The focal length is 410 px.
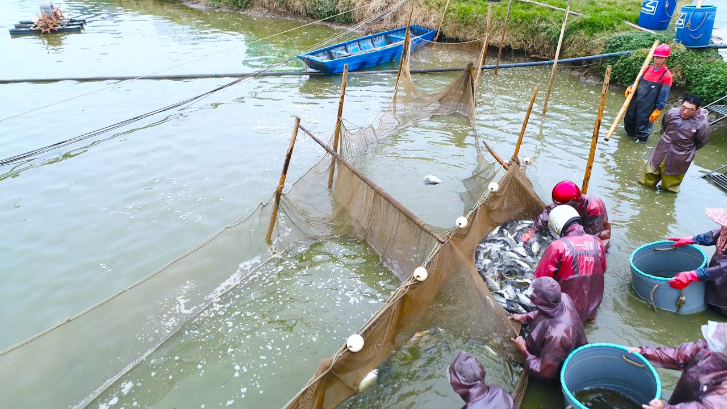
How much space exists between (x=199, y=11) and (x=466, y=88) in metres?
23.4

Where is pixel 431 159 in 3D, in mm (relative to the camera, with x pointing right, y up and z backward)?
(1472, 971, -8742)

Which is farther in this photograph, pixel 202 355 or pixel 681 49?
pixel 681 49

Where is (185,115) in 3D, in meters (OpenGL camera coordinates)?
(-4.87, 2.44, -11.11)

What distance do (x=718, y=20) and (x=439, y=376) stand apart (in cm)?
1653

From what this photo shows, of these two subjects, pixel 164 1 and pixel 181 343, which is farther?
pixel 164 1

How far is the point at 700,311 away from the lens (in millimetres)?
4594

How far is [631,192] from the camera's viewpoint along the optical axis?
717 cm

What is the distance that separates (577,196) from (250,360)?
4360mm

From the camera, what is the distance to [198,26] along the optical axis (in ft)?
71.9

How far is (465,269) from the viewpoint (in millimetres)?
3984

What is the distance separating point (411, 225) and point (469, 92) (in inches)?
227

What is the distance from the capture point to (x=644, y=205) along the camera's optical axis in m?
6.77

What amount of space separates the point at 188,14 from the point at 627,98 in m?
25.5

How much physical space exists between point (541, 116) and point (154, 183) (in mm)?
9244

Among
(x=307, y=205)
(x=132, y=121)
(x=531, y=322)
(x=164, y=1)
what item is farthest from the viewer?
(x=164, y=1)

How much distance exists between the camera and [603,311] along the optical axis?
4719 millimetres

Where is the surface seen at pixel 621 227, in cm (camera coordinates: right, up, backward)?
(395, -35, -622)

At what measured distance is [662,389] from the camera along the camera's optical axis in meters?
3.83

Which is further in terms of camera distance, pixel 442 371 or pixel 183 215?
pixel 183 215

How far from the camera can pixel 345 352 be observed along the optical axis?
113 inches

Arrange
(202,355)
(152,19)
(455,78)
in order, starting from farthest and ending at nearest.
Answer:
(152,19) > (455,78) > (202,355)

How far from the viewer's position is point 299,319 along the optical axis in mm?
5047
